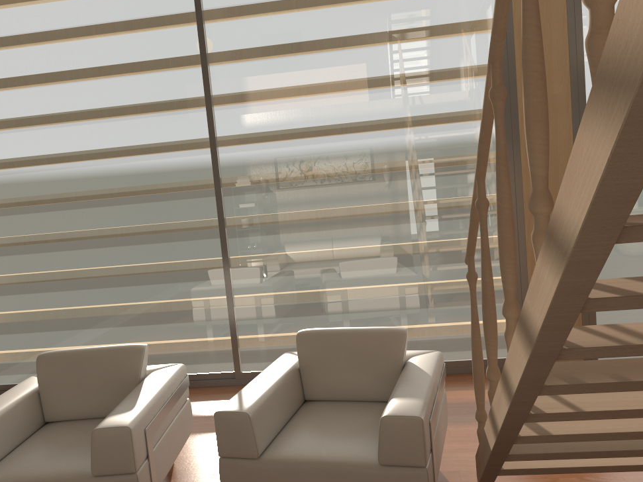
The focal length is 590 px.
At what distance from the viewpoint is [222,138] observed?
14.4 feet

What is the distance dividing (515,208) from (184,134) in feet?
8.21

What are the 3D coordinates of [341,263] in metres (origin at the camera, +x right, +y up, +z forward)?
(0.15, -0.17, 4.39)

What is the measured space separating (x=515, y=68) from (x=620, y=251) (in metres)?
1.50

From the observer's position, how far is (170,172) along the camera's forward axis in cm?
449

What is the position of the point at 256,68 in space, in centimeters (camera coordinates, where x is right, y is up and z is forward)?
(-48, 126, 431)

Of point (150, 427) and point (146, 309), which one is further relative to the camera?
point (146, 309)

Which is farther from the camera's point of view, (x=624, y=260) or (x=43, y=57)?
(x=43, y=57)

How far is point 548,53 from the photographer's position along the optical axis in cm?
408

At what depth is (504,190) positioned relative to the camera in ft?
5.69

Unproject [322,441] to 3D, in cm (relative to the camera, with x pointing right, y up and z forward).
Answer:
(0, -85, 250)

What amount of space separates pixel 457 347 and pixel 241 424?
235 cm

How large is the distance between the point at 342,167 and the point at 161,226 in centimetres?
147

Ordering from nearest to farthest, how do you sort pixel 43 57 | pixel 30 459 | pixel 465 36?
pixel 30 459
pixel 465 36
pixel 43 57

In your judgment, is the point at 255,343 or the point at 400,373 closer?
the point at 400,373

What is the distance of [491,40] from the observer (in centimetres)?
166

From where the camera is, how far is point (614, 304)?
1.24 metres

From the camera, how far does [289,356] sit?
10.4 feet

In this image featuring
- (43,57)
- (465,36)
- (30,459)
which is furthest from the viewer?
(43,57)

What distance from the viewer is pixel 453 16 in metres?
4.13

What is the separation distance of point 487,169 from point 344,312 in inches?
58.2

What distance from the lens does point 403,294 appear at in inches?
172

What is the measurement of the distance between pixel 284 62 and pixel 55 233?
2241mm
